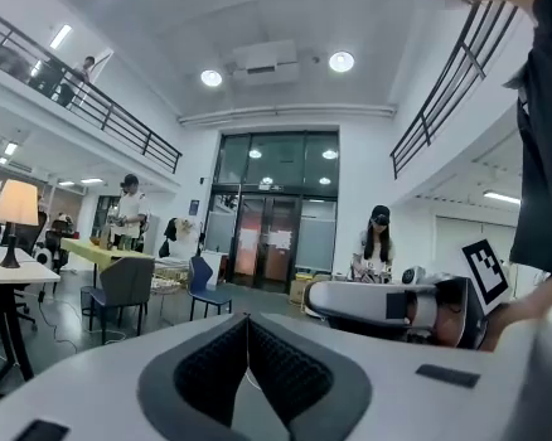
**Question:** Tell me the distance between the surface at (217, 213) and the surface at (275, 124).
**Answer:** 2.96 m

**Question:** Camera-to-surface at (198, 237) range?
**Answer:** 4.67 m

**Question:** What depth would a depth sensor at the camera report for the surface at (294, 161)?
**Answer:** 5.12 m

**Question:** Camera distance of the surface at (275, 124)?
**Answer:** 4.94 m

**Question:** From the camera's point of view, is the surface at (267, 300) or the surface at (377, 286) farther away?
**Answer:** The surface at (267, 300)

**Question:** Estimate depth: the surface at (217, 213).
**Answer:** 5.14 m

